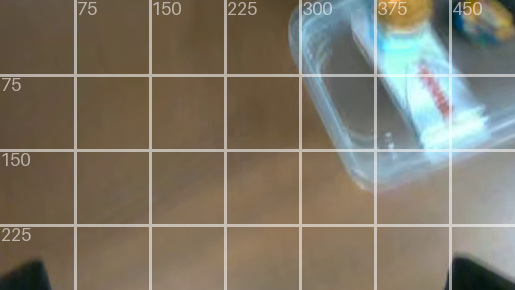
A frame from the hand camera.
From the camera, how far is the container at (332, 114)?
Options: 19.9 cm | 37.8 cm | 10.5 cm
37.8 cm
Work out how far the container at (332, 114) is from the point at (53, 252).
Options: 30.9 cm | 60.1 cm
30.9 cm
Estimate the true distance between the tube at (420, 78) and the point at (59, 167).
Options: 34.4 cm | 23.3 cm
34.4 cm
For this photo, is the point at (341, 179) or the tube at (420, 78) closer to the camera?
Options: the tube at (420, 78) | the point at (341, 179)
the tube at (420, 78)
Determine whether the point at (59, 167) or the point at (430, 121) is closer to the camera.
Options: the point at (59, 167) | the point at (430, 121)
the point at (430, 121)
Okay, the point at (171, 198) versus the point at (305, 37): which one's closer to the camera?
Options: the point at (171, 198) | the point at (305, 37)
the point at (305, 37)
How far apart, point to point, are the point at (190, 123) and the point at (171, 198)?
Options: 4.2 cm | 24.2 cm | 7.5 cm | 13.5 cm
7.5 cm
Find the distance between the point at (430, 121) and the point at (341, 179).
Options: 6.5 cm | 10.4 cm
10.4 cm
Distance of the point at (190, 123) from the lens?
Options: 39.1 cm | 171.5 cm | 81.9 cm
39.1 cm
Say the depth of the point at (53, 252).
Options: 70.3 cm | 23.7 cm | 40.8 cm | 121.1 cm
40.8 cm
